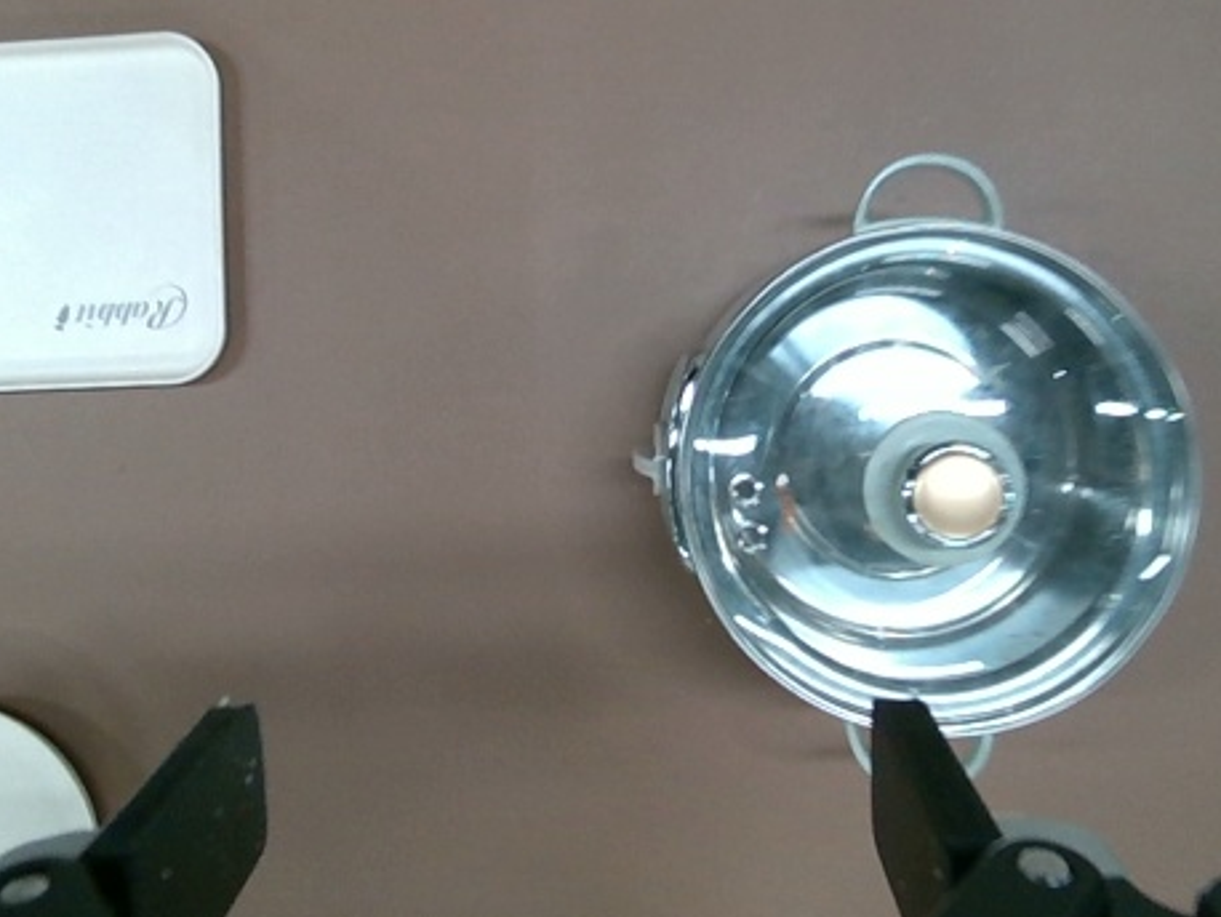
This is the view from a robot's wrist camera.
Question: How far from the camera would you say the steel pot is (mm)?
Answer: 435 mm

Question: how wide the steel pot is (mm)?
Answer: 240 mm

